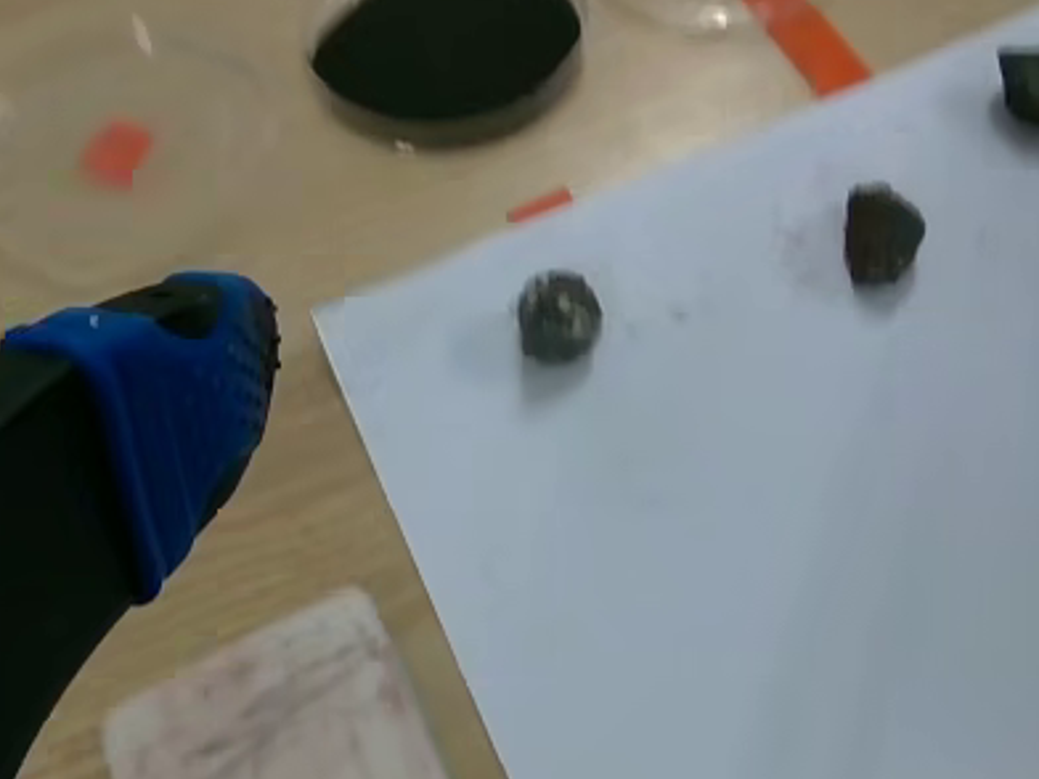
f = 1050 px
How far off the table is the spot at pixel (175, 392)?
Relative to the table, the height of the spot at pixel (175, 392) is 15.4 centimetres.
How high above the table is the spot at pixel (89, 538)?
Relative to the table, the height of the spot at pixel (89, 538) is 15.7 centimetres.
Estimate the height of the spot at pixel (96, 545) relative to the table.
Relative to the table, the height of the spot at pixel (96, 545) is 15.5 centimetres.
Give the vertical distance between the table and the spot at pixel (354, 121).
The spot at pixel (354, 121) is 0.0 centimetres above the table.
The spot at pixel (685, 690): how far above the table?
The spot at pixel (685, 690) is 0.0 centimetres above the table.
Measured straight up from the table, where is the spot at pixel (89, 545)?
Measured up from the table, the spot at pixel (89, 545) is at 15.7 centimetres.
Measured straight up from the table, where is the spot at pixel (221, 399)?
The spot at pixel (221, 399) is 14.7 centimetres above the table.
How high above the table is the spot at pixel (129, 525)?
The spot at pixel (129, 525) is 15.1 centimetres above the table.
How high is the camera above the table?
The lens's height over the table is 24.3 centimetres.
